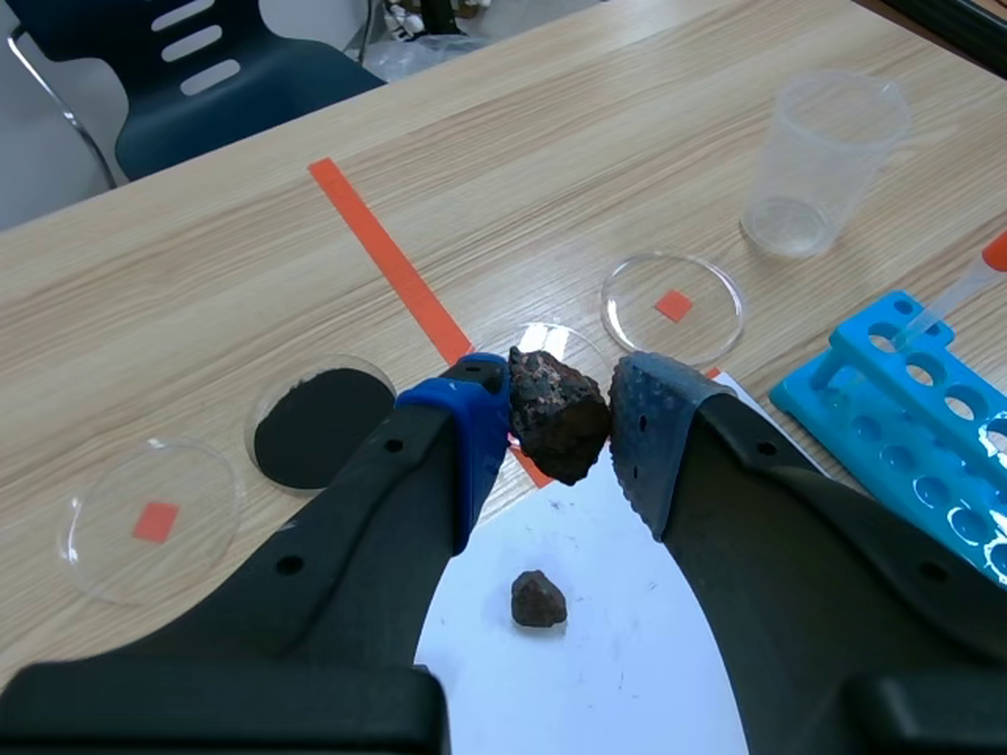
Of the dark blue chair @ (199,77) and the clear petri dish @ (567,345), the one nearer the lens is the clear petri dish.
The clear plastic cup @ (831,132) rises 3.7 in from the table.
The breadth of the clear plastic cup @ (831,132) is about 2.5 in.
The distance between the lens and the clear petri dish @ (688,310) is 15.8 in.
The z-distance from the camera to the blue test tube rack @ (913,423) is 12.8 in.
